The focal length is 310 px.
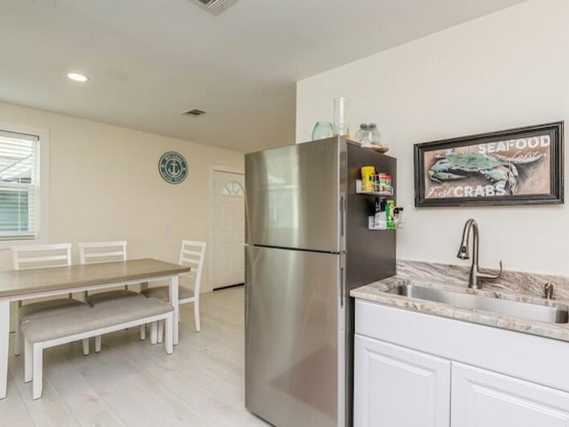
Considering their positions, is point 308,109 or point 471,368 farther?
point 308,109

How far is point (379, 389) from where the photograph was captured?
1.53 m

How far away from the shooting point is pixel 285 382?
1.74 m

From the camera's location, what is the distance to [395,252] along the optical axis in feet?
6.76

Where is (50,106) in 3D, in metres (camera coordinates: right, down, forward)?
(-2.43, -1.11, 3.17)

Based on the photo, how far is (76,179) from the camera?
3575 millimetres

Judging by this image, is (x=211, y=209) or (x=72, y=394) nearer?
(x=72, y=394)

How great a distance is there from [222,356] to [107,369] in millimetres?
920

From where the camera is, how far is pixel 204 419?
189 cm

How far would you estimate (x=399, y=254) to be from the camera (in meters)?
2.07

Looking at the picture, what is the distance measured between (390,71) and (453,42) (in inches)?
15.1

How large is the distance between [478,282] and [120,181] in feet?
13.0

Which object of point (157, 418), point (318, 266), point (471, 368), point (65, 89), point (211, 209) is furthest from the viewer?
point (211, 209)

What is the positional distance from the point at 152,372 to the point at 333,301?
5.81 feet

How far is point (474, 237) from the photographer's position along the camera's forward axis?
1.75 metres

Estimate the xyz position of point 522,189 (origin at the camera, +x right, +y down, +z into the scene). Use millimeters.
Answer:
(1219, -121, 1631)

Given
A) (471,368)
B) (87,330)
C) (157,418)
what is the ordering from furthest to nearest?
1. (87,330)
2. (157,418)
3. (471,368)

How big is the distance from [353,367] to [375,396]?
0.16 meters

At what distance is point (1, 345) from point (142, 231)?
2.25 m

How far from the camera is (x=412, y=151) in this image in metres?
2.02

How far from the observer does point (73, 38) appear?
1.94 metres

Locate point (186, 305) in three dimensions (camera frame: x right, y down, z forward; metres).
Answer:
(-1.35, 1.26, 4.26)

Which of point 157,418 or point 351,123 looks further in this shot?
point 351,123
